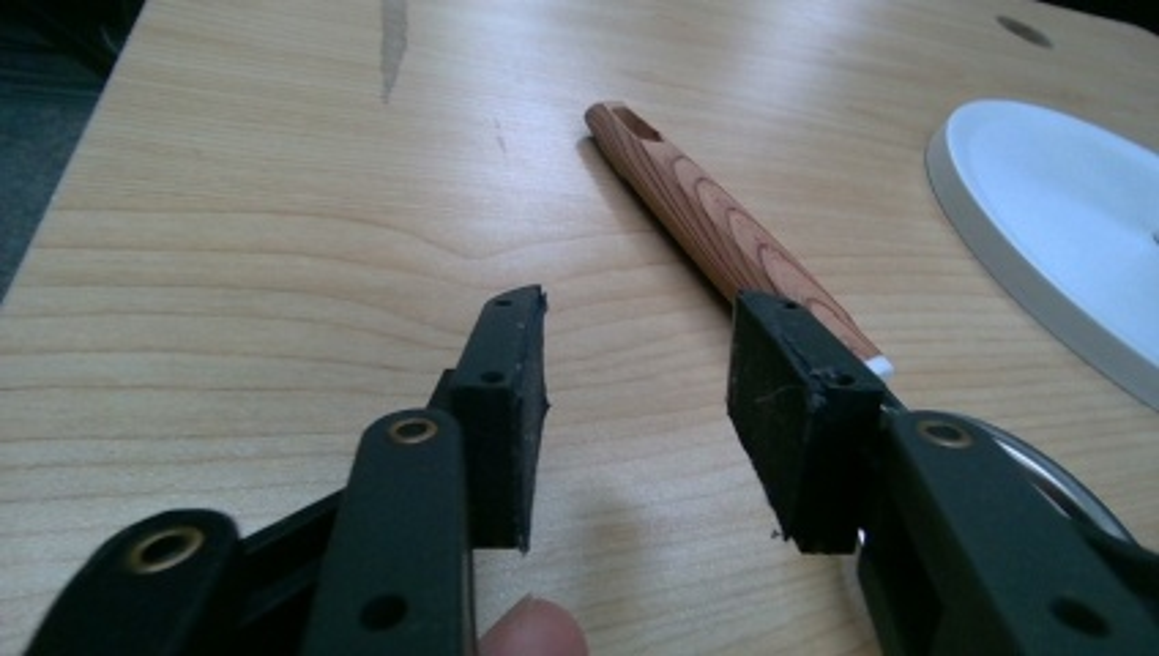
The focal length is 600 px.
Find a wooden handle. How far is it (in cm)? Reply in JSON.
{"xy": [742, 258], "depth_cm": 15.6}
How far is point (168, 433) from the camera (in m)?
0.106
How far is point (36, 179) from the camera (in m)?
0.905
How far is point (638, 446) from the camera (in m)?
0.130
